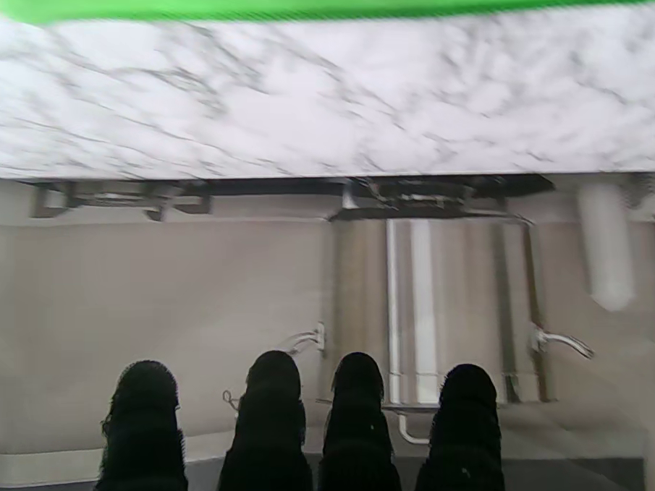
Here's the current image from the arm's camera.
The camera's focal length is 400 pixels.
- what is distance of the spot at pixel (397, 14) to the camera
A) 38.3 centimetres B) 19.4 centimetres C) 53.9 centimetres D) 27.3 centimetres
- B
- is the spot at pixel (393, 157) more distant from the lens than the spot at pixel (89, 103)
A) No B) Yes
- B
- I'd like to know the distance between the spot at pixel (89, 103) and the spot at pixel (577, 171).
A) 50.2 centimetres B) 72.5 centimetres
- A
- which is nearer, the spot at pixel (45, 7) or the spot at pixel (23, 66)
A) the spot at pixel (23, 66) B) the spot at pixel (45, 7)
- B
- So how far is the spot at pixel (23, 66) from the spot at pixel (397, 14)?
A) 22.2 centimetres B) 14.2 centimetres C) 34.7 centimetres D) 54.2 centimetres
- A
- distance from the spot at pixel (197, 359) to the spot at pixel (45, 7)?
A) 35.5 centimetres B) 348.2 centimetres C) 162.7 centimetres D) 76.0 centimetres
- A
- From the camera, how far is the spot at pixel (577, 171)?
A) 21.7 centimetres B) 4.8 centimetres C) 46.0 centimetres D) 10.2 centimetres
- C
